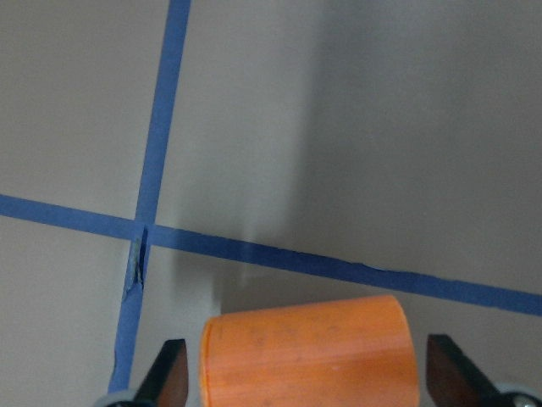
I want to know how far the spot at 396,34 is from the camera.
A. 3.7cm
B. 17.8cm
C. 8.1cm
B. 17.8cm

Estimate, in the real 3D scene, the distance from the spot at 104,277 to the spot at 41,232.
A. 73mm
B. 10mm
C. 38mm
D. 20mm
C. 38mm

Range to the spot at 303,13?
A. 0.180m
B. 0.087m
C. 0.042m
A. 0.180m

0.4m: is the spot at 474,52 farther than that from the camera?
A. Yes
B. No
B. No

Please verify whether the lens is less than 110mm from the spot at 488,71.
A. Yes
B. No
B. No

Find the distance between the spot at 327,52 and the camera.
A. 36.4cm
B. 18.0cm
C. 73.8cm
B. 18.0cm

